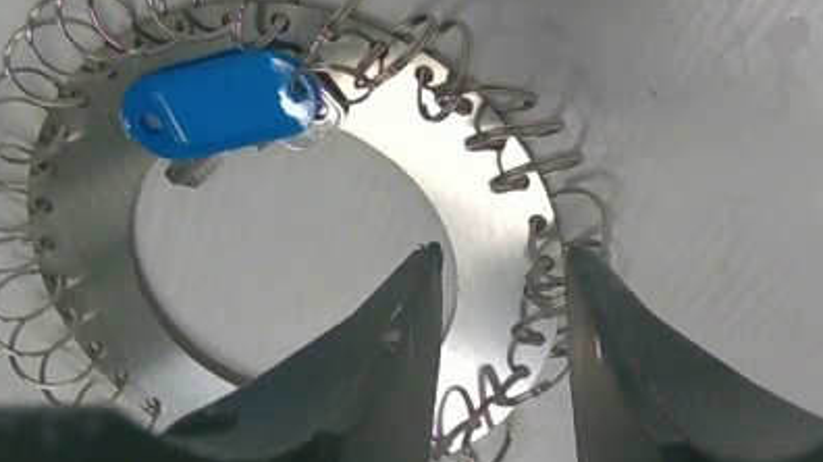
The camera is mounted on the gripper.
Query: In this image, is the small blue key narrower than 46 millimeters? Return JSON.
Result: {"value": true}
